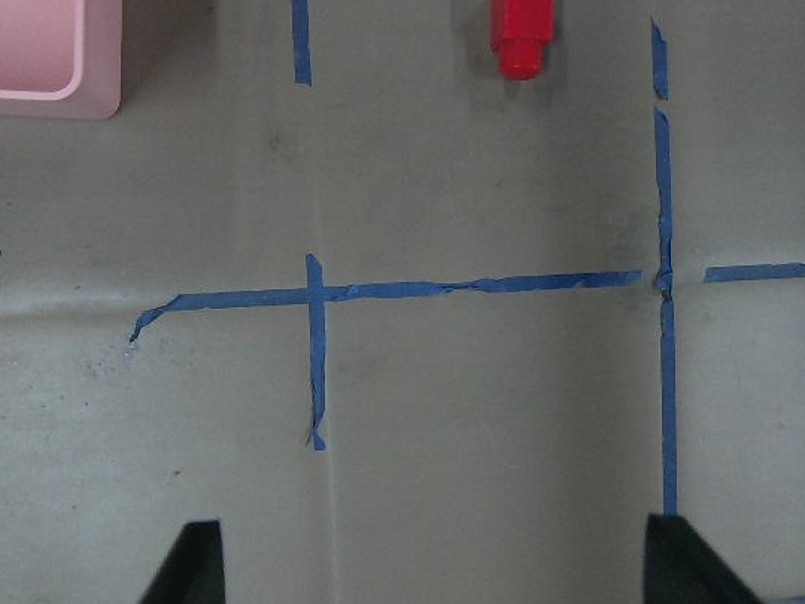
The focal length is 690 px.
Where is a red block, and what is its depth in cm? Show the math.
Pixel: (522, 0)
Endpoints: (491, 27), (552, 29)
Size in pixels = √((552 − 491)² + (29 − 27)²) = 61 px
Real size ≈ 3.7 cm
Depth = focal length × real size / size in pixels = 690 × 3.7 / 61 = 41.9 cm
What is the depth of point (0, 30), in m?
0.42
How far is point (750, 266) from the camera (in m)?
0.48
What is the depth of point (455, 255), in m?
0.46
